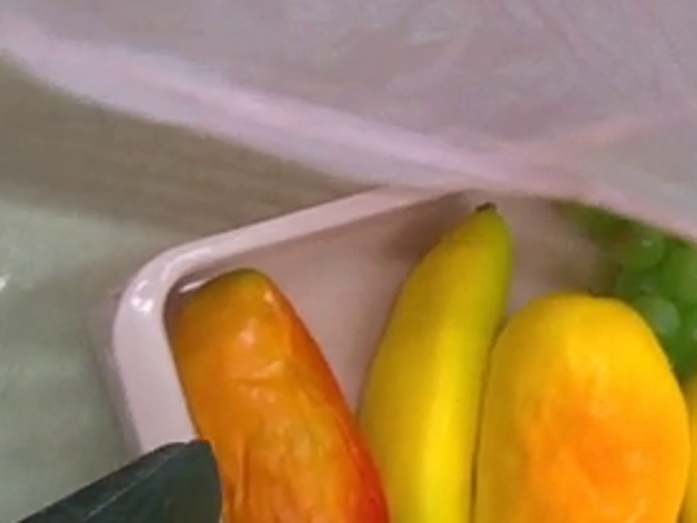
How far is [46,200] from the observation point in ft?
1.008

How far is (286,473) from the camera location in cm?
26.9

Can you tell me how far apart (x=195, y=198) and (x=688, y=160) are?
0.140 m

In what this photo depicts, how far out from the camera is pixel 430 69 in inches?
11.09

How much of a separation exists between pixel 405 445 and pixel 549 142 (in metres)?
0.095

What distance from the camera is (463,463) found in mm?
308

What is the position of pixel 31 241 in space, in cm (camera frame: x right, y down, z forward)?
(-8.0, -0.5, 30.5)

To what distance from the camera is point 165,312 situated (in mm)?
233

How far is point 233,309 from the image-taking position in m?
0.276

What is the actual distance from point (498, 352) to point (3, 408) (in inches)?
5.14

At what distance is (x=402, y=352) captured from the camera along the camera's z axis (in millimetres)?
318

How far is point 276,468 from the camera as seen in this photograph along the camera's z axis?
0.881 ft

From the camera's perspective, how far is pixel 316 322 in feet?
1.082

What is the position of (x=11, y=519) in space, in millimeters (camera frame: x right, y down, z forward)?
(-84, 66, 297)

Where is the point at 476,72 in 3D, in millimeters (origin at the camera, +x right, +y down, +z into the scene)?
(33, -49, 279)
